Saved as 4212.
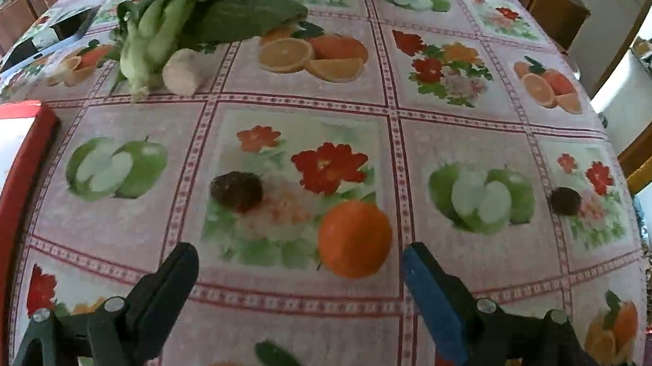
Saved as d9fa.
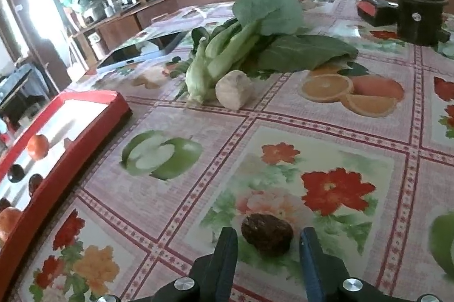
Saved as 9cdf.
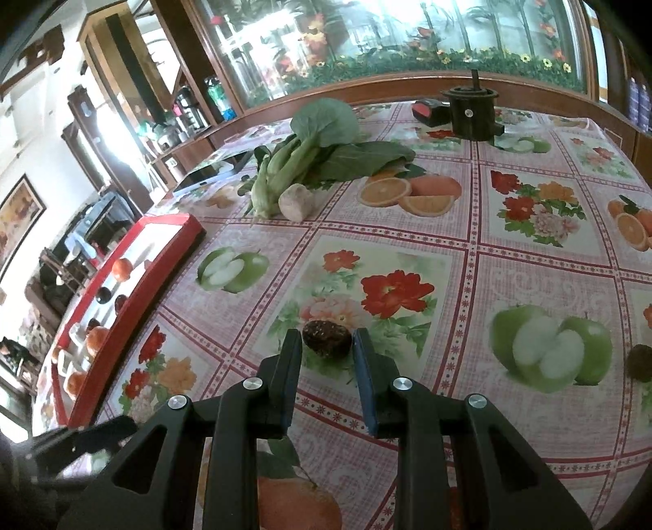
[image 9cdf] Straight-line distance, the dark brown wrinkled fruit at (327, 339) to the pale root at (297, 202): 12.2 centimetres.
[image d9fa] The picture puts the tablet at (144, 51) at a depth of 36.8 centimetres.
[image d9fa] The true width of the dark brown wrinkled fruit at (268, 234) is 2.6 centimetres.
